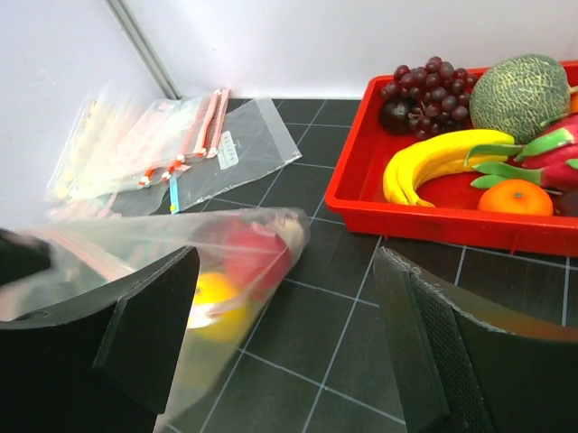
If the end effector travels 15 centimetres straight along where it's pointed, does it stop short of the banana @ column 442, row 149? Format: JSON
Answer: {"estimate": true}
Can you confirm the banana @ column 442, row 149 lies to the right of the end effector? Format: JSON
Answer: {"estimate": true}
